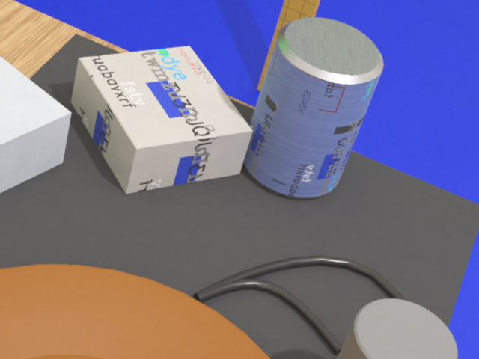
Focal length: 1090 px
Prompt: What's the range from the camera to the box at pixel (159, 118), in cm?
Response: 73.8 cm

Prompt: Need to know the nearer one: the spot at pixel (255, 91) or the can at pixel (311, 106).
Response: the can at pixel (311, 106)

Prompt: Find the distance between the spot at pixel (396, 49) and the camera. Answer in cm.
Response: 245.4 cm

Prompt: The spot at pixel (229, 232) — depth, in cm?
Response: 73.2 cm

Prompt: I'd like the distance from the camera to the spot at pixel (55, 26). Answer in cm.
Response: 86.4 cm

